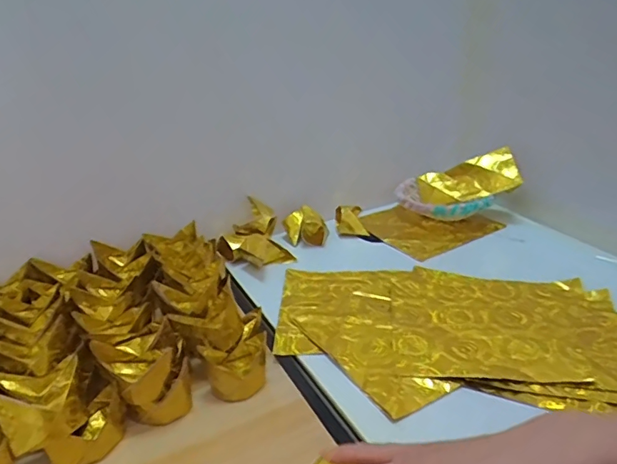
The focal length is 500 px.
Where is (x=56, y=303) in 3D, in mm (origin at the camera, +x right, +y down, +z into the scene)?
(-224, 64, 445)

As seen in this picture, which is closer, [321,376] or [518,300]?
[321,376]

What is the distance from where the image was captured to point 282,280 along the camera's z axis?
538 millimetres

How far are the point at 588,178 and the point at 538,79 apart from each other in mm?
203

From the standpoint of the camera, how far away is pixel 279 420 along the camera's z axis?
1.262ft

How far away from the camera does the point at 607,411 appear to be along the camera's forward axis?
36.2cm

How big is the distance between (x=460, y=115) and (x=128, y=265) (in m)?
0.384

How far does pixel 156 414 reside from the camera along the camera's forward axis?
1.258 ft

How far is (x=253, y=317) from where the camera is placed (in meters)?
0.443

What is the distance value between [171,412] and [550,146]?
0.421 m

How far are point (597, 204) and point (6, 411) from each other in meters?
0.574

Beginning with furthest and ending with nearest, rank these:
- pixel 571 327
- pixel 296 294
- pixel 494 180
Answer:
pixel 494 180, pixel 296 294, pixel 571 327

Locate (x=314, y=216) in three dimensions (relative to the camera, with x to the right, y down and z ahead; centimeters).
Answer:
(0.7, -1.9, 60.6)

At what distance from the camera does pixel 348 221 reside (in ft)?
2.055

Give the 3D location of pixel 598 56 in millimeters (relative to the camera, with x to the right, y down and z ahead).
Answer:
(158, -95, 272)

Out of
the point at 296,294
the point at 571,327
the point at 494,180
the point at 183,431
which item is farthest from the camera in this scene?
the point at 494,180

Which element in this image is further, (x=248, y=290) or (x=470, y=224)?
(x=470, y=224)

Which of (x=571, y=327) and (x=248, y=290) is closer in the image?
(x=571, y=327)

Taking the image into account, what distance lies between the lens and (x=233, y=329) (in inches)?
16.73

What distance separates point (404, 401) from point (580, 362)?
0.474 feet

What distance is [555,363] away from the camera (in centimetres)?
39.3

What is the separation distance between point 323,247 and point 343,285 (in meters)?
0.097

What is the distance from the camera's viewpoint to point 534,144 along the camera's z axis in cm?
50.9
